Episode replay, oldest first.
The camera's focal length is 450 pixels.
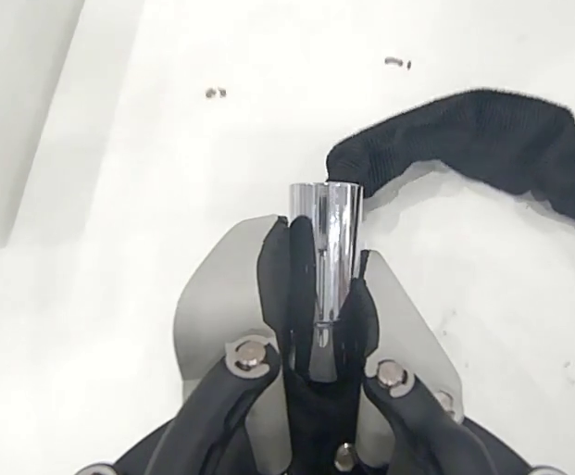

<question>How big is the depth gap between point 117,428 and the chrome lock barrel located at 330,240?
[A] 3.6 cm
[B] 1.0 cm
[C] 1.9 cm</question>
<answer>A</answer>
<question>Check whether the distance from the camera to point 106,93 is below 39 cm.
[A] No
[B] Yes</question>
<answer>B</answer>
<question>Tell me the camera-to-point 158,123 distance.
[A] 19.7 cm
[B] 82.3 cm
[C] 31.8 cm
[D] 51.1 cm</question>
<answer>A</answer>
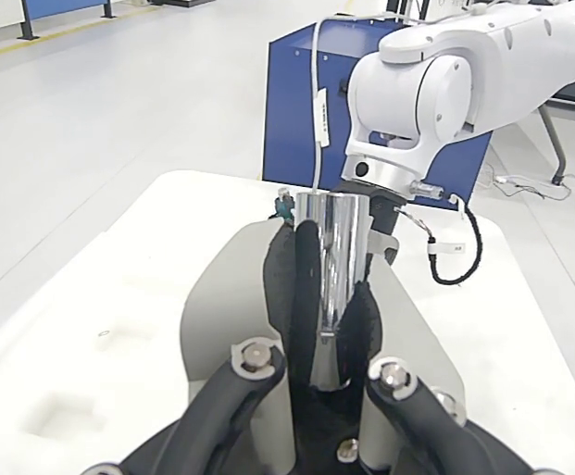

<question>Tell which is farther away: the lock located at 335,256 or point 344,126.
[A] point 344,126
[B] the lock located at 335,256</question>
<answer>A</answer>
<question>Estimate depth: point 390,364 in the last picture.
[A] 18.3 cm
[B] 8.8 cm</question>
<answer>B</answer>
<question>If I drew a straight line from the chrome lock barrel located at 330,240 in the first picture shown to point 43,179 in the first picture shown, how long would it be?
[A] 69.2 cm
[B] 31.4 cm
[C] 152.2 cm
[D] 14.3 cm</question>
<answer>D</answer>
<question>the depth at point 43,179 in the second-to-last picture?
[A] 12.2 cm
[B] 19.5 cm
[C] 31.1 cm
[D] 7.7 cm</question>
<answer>B</answer>
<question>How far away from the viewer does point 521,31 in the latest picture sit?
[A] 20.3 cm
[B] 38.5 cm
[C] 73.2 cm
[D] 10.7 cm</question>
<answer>B</answer>
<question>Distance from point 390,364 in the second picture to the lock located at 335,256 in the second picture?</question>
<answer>3.2 cm</answer>
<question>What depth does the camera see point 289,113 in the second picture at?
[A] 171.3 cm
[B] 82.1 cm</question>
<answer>B</answer>
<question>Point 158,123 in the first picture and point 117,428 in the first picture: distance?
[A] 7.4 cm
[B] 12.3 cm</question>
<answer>B</answer>
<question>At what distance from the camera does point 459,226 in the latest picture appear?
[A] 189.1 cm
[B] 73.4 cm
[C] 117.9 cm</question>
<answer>B</answer>
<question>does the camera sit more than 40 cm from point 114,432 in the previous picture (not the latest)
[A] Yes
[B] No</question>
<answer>B</answer>
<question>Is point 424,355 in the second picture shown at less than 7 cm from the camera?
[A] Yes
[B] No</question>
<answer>B</answer>
